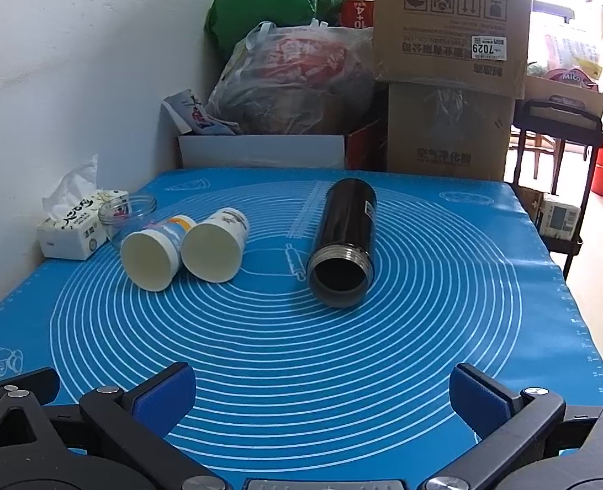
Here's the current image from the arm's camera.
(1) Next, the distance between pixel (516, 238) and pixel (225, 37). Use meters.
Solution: 0.769
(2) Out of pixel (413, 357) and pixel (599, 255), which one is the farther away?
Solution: pixel (599, 255)
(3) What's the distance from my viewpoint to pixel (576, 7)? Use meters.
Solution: 2.099
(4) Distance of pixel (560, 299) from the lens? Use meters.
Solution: 0.369
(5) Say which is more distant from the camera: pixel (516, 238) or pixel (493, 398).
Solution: pixel (516, 238)
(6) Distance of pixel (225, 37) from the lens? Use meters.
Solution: 0.875
